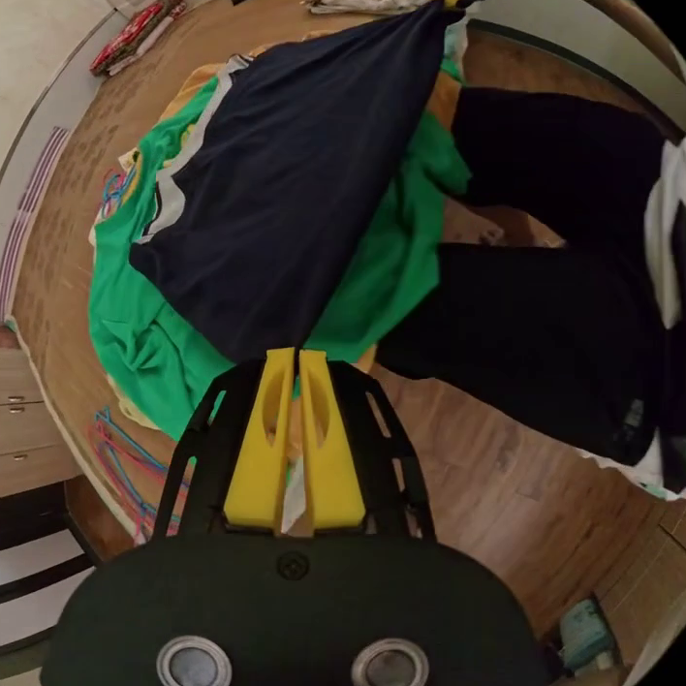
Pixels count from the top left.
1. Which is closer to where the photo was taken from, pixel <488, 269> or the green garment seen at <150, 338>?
pixel <488, 269>
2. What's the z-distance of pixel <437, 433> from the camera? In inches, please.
33.4
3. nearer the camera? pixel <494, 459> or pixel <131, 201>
pixel <131, 201>
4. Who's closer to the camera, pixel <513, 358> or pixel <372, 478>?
pixel <372, 478>
